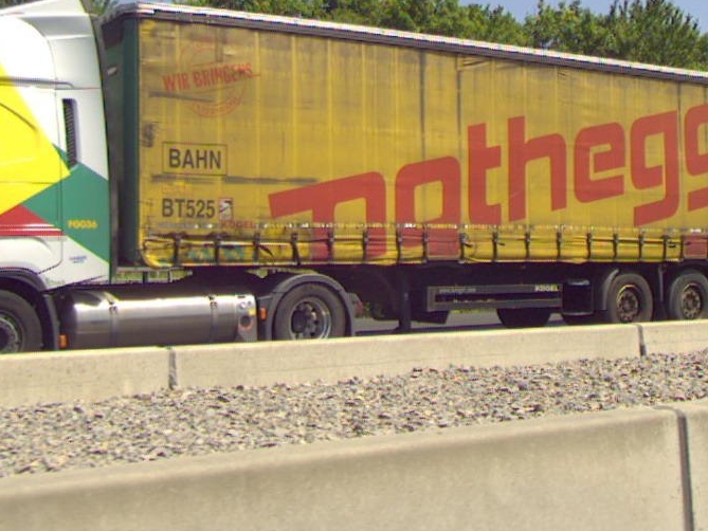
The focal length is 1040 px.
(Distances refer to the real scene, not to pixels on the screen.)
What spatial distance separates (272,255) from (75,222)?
2.42m

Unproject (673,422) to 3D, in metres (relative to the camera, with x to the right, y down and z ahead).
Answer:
(1.10, 0.52, 3.73)

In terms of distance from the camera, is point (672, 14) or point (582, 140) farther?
point (672, 14)

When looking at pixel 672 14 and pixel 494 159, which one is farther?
pixel 672 14

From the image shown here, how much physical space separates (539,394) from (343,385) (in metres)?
0.97

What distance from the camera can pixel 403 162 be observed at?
13.3m

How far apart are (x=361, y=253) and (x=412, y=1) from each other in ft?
139

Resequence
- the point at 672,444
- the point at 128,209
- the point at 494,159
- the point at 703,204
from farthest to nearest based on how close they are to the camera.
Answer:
the point at 703,204 → the point at 494,159 → the point at 128,209 → the point at 672,444

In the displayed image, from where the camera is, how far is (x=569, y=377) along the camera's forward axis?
5.86 meters

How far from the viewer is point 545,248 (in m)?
14.8

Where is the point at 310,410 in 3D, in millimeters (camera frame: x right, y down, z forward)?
(-197, 621, 4682)

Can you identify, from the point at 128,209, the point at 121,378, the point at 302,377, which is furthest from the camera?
the point at 128,209

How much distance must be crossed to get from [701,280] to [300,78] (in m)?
8.10

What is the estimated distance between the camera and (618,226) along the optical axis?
51.3ft

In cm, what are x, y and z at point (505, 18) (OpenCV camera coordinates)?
(801, -1260, 5533)

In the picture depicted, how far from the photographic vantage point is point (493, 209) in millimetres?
14224

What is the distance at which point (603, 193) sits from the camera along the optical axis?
608 inches

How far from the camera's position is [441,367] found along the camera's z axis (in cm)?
620

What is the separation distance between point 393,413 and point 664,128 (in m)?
12.9

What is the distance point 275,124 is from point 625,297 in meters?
6.86

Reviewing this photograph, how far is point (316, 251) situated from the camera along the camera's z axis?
41.5 ft

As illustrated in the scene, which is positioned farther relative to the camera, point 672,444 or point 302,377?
point 302,377

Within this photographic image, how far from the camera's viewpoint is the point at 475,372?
5.86 m
